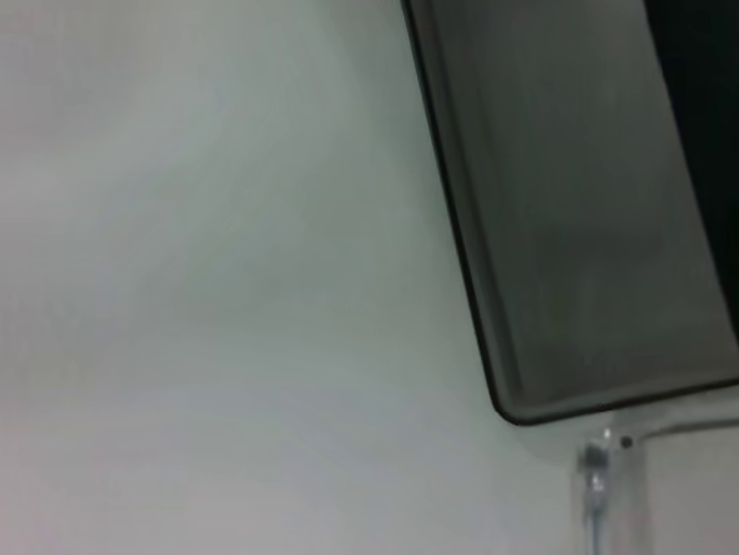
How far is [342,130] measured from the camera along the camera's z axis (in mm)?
247

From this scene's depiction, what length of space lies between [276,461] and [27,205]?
0.100 m

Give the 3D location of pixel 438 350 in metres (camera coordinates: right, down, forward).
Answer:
(0.018, 0.019, 0.235)

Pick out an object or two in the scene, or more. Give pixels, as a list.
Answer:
- glasses (593,468)

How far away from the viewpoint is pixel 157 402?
0.788 feet

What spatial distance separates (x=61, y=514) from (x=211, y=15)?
0.142m

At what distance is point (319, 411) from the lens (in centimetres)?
23.5

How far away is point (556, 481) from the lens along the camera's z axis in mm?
226

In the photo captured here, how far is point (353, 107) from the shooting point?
0.812 ft

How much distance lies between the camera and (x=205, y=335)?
242mm

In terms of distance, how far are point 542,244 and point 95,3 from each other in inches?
5.70

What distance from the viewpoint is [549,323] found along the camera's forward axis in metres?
0.233

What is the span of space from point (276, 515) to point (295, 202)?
0.083 metres

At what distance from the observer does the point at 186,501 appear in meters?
0.235

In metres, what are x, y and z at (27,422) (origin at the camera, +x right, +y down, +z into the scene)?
(-0.091, 0.039, 0.243)
